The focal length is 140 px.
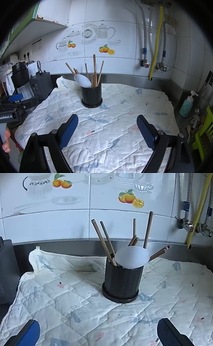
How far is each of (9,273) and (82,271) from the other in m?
0.26

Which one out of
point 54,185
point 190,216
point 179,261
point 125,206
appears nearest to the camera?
point 54,185

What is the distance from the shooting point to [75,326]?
30.3cm

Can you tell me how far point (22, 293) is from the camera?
38.1 cm

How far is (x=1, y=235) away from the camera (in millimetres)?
444

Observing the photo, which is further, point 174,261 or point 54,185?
point 174,261

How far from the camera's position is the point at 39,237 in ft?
1.60

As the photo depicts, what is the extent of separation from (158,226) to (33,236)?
49.2 centimetres

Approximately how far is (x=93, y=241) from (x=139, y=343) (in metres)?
0.36

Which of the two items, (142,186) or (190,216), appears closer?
(142,186)

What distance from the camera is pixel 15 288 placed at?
1.242ft

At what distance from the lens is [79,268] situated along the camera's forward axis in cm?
52.1

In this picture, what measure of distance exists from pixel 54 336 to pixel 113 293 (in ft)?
0.65

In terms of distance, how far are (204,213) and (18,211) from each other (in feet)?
2.54

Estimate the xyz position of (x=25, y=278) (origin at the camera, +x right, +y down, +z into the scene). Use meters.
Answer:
(-0.284, 0.061, 0.440)

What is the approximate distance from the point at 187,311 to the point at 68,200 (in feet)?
1.74

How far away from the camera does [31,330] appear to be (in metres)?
0.09

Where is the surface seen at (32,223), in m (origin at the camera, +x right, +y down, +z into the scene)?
(-0.265, -0.138, 0.458)

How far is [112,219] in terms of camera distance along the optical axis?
51.0cm

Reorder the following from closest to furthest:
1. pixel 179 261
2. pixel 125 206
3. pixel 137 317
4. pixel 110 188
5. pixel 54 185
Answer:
pixel 137 317 → pixel 54 185 → pixel 110 188 → pixel 125 206 → pixel 179 261

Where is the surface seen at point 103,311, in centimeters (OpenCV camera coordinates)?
(-0.8, 13.5, 35.6)

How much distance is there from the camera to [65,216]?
474mm
